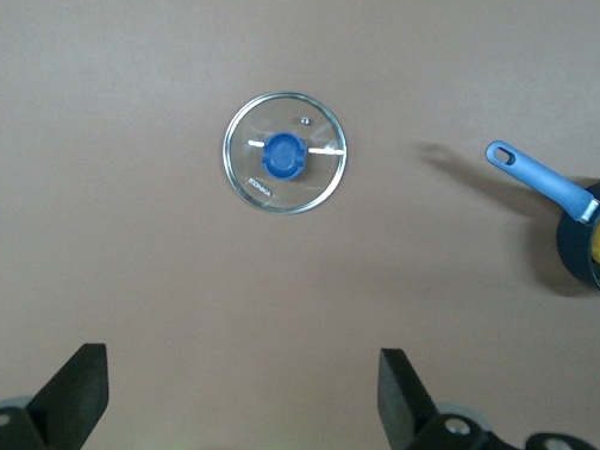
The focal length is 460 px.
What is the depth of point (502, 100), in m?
0.637
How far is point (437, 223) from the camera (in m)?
0.664
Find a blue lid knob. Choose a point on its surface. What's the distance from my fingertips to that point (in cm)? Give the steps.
Where the fingertips would meet: pixel (243, 374), depth ≈ 16.4 cm
Blue lid knob: pixel (283, 160), depth ≈ 60.1 cm
Ahead = object depth - fingertip depth = 60.1 - 16.4 = 43.7 cm
Right of the fingertips ≈ 2.5 cm
Down from the fingertips ≈ -11.5 cm
Total distance = √(ahead² + right² + down²) = √(43.7² + 2.5² + (-11.5)²) = 45.3 cm
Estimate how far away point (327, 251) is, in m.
0.675
